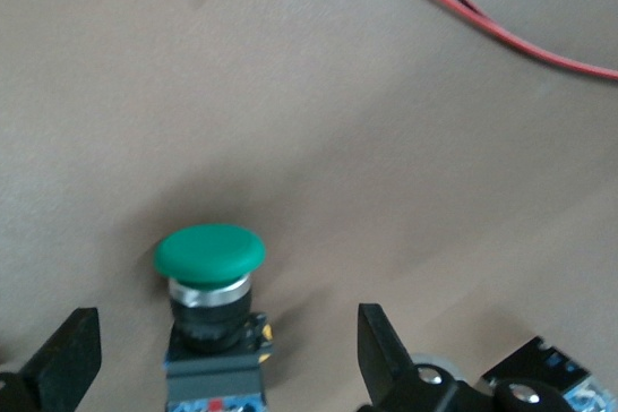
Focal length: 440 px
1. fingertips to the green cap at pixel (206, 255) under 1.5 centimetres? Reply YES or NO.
NO.
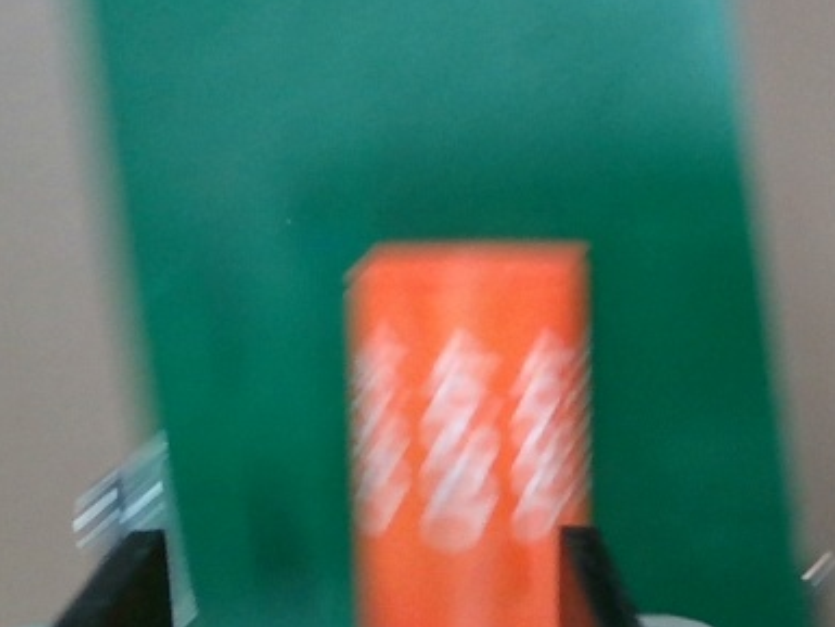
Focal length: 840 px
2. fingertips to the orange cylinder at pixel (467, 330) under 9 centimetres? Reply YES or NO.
YES.
